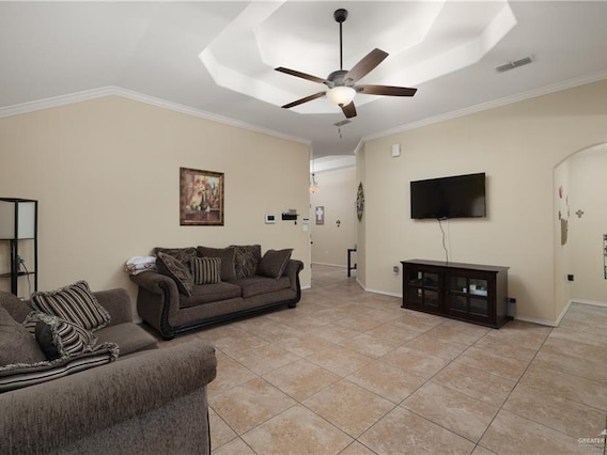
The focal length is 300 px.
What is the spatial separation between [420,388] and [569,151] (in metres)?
3.34

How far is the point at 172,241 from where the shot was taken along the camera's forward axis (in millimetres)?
4152

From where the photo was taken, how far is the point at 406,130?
511 cm

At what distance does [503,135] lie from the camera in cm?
410

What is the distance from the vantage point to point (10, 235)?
2804mm

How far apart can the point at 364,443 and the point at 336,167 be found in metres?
7.93

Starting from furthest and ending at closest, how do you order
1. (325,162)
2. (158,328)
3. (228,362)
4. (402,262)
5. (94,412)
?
1. (325,162)
2. (402,262)
3. (158,328)
4. (228,362)
5. (94,412)

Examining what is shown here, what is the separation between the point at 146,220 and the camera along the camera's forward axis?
154 inches

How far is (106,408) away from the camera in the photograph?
103 centimetres

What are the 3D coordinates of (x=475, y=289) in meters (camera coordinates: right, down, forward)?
(2.16, 0.79, 3.89)

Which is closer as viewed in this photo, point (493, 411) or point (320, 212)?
point (493, 411)

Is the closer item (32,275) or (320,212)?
(32,275)

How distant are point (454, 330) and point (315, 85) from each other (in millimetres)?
3586

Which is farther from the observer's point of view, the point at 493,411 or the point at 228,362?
the point at 228,362

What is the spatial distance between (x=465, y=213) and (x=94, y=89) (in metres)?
4.99

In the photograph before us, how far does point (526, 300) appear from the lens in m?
3.96

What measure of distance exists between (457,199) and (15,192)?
213 inches

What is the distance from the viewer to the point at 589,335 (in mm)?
3450

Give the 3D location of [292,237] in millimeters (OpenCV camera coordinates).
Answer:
(-216, 189, 5672)

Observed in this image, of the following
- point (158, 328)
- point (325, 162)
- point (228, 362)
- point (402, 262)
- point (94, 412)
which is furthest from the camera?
point (325, 162)

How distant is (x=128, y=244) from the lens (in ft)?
12.3

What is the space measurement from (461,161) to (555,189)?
1160 millimetres

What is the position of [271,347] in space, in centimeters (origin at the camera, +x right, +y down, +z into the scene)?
(-33, 124, 312)
